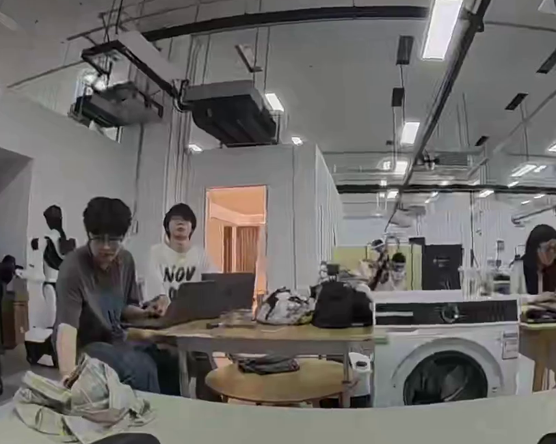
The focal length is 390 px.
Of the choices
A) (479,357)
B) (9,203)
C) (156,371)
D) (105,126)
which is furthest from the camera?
(105,126)

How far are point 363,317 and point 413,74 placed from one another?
23.487 ft

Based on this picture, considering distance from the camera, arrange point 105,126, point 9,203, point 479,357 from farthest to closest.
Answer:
point 105,126
point 9,203
point 479,357

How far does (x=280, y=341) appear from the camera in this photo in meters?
1.402

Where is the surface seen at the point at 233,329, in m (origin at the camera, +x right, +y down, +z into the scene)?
(-0.186, 0.429, 1.530)

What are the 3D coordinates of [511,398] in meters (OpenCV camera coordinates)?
(0.682, 0.524, 0.929)

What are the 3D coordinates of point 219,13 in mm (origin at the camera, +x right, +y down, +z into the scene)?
(-1042, -3360, 5758)

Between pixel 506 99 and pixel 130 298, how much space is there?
28.196 feet

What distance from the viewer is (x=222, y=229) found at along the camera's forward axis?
22.329ft

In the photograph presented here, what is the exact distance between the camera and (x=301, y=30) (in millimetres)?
6393

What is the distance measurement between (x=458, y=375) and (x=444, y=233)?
6.944 meters

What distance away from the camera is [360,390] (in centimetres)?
155.7

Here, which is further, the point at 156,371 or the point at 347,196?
the point at 347,196

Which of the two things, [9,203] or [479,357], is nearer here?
[479,357]

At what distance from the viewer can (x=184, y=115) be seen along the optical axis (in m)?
6.698

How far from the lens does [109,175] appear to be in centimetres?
594.0

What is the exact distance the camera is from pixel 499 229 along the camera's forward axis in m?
7.229

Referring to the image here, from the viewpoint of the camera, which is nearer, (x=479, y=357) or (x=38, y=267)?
(x=479, y=357)

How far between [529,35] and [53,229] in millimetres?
7744

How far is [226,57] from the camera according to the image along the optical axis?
7216 millimetres

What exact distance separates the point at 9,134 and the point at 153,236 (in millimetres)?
2818

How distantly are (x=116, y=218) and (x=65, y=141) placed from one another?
14.238 ft

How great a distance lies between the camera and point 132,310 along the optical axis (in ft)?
5.384
